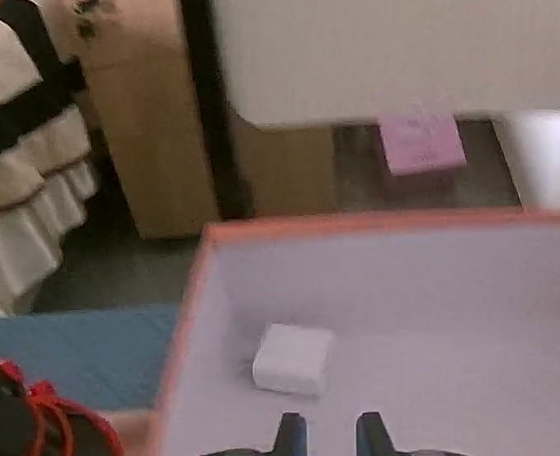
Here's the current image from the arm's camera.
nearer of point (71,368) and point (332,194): point (71,368)
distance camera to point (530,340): 0.448 m
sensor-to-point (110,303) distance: 1.146 m
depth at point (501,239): 0.413 m
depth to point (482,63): 0.373 m
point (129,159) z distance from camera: 1.111 m
